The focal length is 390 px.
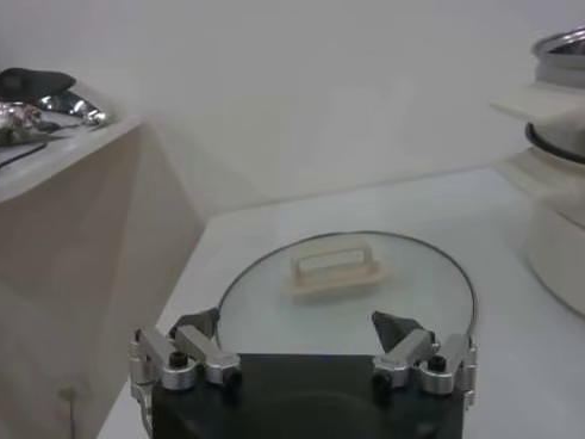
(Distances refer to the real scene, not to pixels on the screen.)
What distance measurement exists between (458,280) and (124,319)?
74.9 centimetres

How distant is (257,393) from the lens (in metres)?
0.142

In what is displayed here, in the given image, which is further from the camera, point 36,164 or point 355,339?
point 36,164

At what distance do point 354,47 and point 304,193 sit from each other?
25.8cm

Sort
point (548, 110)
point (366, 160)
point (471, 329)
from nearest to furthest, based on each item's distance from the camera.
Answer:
point (548, 110)
point (471, 329)
point (366, 160)

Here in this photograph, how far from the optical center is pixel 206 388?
14.4cm

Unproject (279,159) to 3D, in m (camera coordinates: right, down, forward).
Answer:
(-0.024, -0.107, 0.699)

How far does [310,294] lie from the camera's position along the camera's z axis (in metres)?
0.464

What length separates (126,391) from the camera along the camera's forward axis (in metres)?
0.388

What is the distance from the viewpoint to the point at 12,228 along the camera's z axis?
80.1 centimetres

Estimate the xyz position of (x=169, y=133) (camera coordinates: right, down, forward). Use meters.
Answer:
(-0.219, -0.154, 0.692)

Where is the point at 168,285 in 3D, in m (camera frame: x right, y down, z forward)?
(-0.269, 0.143, 0.841)

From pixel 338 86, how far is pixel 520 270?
1.255ft

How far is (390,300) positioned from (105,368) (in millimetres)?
839

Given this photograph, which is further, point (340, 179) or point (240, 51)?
point (340, 179)

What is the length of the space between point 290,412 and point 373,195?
22.11 inches

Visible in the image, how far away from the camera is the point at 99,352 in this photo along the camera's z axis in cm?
94.4

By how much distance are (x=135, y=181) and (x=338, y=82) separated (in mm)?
416

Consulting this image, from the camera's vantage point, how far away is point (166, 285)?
84.1 cm

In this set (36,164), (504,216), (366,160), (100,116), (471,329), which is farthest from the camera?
(366,160)

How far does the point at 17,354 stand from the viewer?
96.0 cm

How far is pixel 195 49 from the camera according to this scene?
0.627 m

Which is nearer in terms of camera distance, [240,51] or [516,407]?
[516,407]
